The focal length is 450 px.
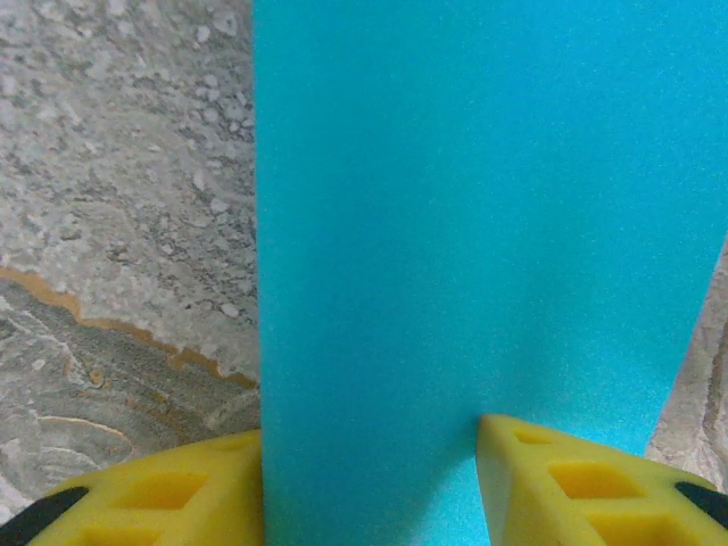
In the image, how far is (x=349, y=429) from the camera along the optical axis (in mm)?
79

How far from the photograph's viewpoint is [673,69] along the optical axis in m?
0.070

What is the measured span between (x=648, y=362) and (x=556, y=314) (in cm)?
2.8

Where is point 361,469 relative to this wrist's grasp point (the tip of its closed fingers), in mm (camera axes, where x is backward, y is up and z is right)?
(10, -2, -3)

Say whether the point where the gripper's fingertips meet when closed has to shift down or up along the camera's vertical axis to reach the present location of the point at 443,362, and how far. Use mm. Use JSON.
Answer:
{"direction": "up", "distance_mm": 19}

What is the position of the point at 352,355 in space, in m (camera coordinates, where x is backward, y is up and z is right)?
(-0.075, -0.014, -0.003)

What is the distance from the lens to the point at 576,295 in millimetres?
82

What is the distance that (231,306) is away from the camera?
0.250 ft

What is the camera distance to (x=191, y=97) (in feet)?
0.209

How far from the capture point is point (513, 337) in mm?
82

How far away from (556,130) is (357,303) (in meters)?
0.042

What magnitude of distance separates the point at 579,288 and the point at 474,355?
0.90 inches

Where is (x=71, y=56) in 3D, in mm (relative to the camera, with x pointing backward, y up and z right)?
(-60, 29, -40)

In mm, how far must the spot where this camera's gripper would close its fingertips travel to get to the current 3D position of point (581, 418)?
44

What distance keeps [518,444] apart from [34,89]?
0.296 feet

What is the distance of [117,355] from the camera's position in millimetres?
76

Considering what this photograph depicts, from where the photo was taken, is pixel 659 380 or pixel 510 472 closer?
pixel 510 472

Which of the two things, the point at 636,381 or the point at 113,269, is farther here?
the point at 636,381

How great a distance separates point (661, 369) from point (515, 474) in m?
0.048

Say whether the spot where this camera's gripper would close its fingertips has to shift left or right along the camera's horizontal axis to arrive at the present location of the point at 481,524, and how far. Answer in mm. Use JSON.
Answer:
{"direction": "right", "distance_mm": 23}

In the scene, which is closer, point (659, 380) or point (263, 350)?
point (263, 350)

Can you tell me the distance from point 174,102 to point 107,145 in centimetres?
1.2

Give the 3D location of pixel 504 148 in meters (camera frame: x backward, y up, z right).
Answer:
(-0.069, 0.019, 0.021)

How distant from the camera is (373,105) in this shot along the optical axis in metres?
0.063

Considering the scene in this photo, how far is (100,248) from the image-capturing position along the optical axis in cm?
6.9
